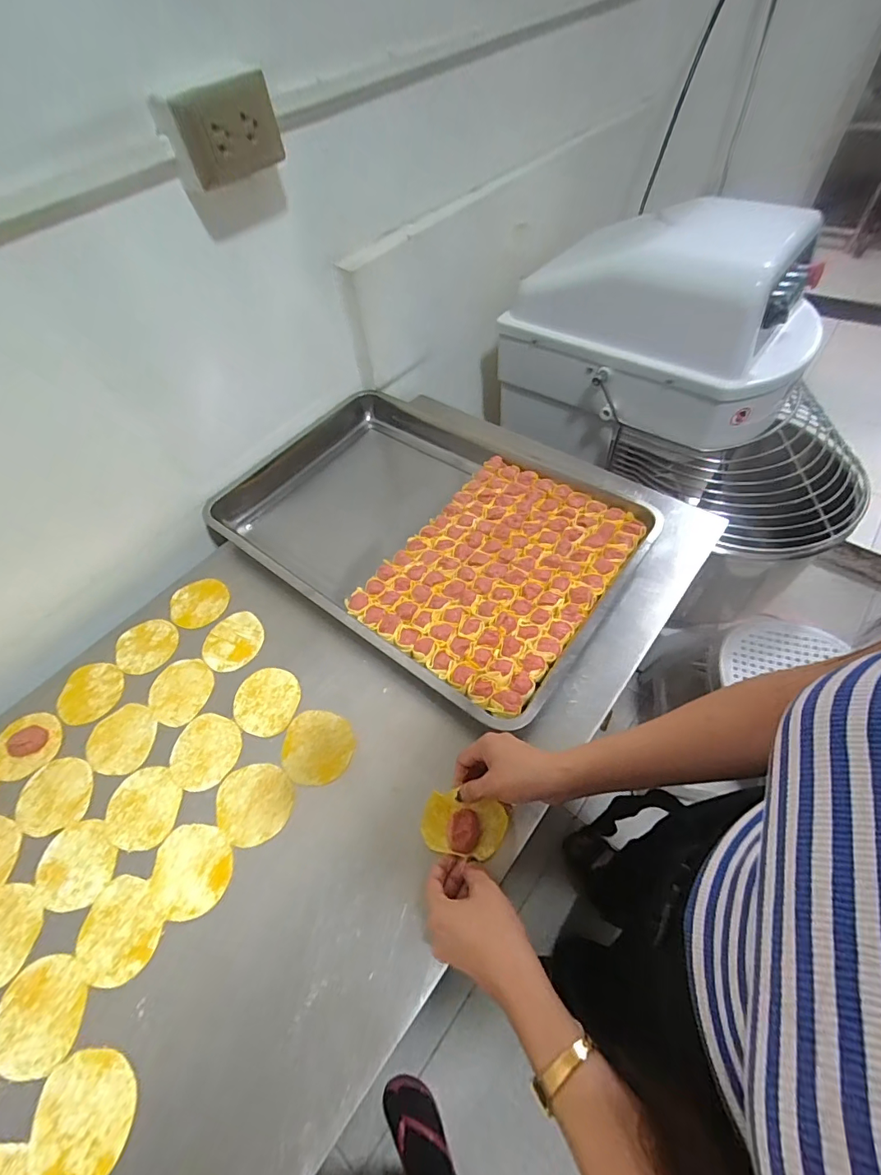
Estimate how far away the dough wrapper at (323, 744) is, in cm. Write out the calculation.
Edge pixels: (318, 710), (318, 787)
Real span ≈ 8.9 cm
Span in pixels = 787 - 710 = 77 px
Focal length ≈ 460 px
Distance = focal length * real span / span in pixels = 460 * 8.9 / 77 = 53.2 cm
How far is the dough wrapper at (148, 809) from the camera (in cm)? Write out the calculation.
Edge pixels: (146, 767), (146, 851)
Real span ≈ 9.4 cm
Span in pixels = 851 - 767 = 84 px
Distance = focal length * real span / span in pixels = 460 * 9.4 / 84 = 51.5 cm
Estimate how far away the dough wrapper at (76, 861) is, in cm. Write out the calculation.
Edge pixels: (77, 822), (77, 910)
Real span ≈ 9.4 cm
Span in pixels = 910 - 822 = 88 px
Distance = focal length * real span / span in pixels = 460 * 9.4 / 88 = 49.1 cm
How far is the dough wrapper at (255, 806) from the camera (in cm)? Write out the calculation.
Edge pixels: (254, 763), (254, 847)
Real span ≈ 9.2 cm
Span in pixels = 847 - 763 = 84 px
Distance = focal length * real span / span in pixels = 460 * 9.2 / 84 = 50.4 cm
